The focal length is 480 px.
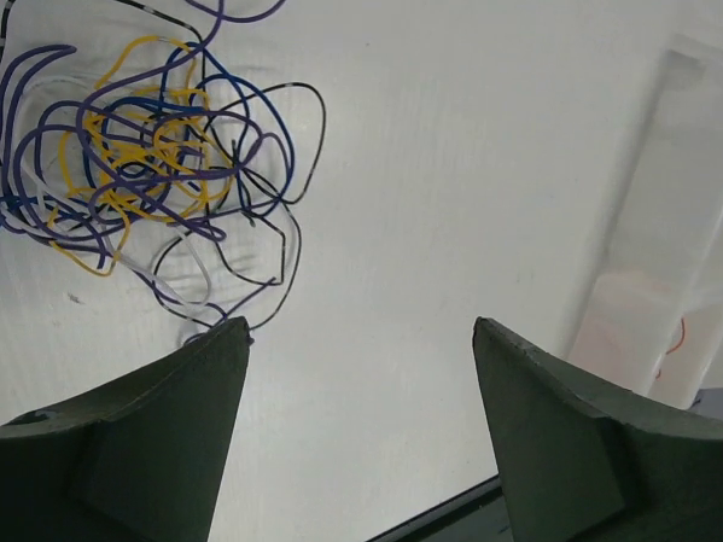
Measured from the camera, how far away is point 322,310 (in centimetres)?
28.0

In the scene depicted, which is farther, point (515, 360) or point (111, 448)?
point (515, 360)

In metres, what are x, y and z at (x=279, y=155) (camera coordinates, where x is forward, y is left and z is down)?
(0.229, 0.040, -0.056)

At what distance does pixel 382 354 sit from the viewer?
0.322m

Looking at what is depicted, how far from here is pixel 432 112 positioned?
0.267 meters

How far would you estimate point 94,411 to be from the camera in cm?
7.6

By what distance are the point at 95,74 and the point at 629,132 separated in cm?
37.4

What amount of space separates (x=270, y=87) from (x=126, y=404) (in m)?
0.167

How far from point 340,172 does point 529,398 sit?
6.95 inches

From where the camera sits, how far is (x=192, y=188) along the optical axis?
8.35 inches

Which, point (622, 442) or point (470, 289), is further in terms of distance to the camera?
point (470, 289)

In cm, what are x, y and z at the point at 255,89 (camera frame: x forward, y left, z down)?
(20.7, 4.7, -7.9)

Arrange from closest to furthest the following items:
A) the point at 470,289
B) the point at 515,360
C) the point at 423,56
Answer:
the point at 515,360, the point at 423,56, the point at 470,289

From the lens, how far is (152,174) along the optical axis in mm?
196

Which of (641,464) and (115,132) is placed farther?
(115,132)

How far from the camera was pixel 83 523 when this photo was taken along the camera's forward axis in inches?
2.58

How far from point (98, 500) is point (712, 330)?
1.763ft

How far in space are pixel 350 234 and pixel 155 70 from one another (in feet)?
0.417

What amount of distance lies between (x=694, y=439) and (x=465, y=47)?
10.07 inches

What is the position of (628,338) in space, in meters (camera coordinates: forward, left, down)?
(0.411, -0.234, 0.059)

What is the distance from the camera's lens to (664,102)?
0.377 m

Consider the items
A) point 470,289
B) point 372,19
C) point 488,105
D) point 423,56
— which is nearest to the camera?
point 372,19

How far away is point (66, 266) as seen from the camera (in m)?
0.198
